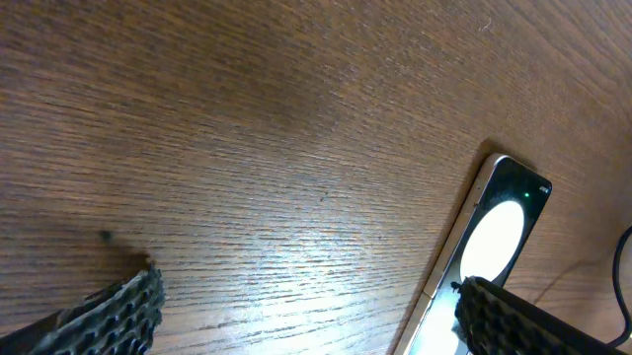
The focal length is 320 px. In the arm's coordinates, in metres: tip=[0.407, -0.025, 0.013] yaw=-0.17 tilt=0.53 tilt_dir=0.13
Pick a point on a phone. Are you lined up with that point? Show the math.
Phone: at (510, 191)
Where the gripper would land: (278, 251)
Error right in the image ≈ 0.129 m
Error up in the image ≈ 0.003 m
Image right, in the arm's axes = (cos(yaw), sin(yaw)) = (cos(-0.17), sin(-0.17)) = (0.986, -0.169)
Image up, in the arm's axes = (-sin(yaw), cos(yaw)) = (0.169, 0.986)
Move = error right × image right + error up × image up = 0.129 × (0.986, -0.169) + 0.003 × (0.169, 0.986) = (0.128, -0.019) m
Target = tip + move = (0.407, -0.025) + (0.128, -0.019) = (0.535, -0.044) m
Length of the move = √(0.128² + (-0.019)²) = 0.129 m
Lined up (within 0.02 m)? 0.129 ≥ 0.02, so no
